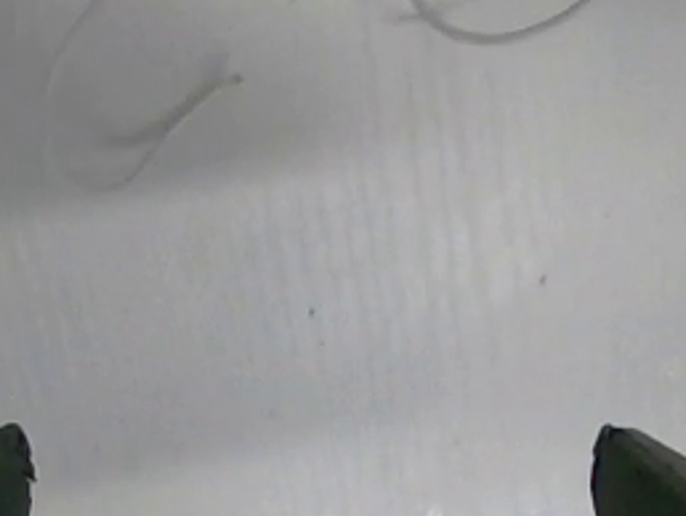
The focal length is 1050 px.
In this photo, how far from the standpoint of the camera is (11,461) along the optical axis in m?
0.141

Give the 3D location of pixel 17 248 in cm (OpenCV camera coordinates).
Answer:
(-6.7, -0.2, 21.2)

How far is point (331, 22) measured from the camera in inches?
8.24

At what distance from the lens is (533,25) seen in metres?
0.218

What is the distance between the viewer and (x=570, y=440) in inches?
10.05

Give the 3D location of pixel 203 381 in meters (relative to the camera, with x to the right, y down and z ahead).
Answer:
(-0.031, 0.028, 0.230)

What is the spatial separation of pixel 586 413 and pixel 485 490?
3.1 centimetres

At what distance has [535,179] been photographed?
9.04 inches

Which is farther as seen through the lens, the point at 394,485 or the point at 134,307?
the point at 394,485

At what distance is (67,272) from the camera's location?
21.6 cm

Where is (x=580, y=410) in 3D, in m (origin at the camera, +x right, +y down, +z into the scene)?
(0.058, 0.037, 0.253)

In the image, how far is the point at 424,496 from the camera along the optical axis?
0.252 metres

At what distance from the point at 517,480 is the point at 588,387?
1.15 inches

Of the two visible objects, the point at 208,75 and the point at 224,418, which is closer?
the point at 208,75

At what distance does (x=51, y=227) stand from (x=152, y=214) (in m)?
0.021

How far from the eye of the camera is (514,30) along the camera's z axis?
0.217 metres

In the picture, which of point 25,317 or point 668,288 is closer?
point 25,317

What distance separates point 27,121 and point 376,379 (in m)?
0.094

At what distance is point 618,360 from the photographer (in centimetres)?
25.0

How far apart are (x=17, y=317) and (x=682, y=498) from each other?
0.148 m

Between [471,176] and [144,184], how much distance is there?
0.069 meters
